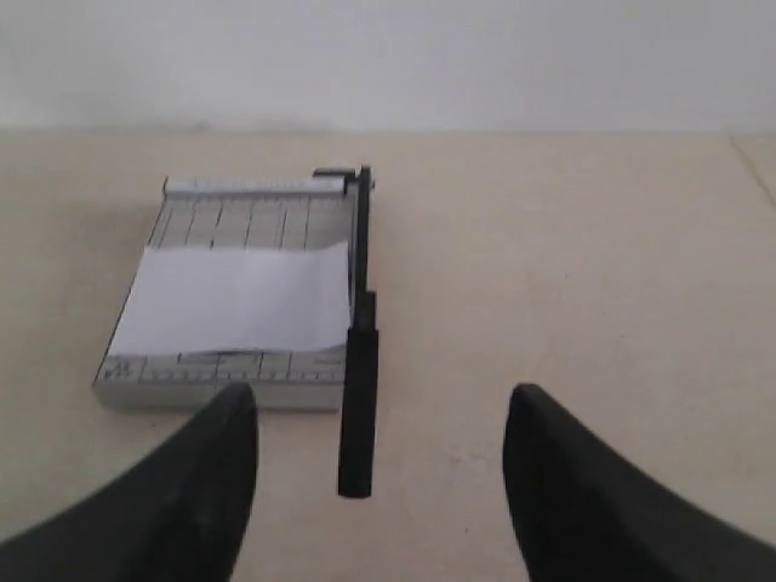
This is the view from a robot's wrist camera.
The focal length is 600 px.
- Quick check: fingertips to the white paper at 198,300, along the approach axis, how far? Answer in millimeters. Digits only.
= 321
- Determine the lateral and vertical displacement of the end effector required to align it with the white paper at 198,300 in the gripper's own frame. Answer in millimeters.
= left by 137, then down by 110
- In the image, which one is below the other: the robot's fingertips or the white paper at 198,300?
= the robot's fingertips
